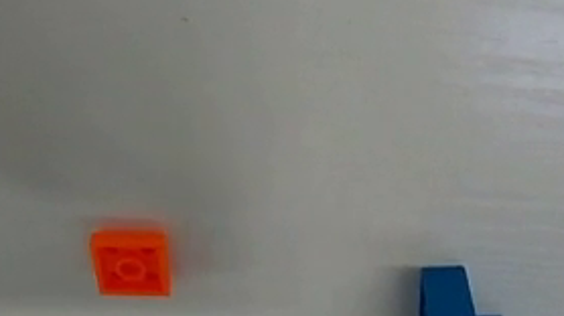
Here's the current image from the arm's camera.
[request] I'm wondering whether the small orange brick at pixel x=132, y=258 is less wide than 4 centimeters.
[reply] yes
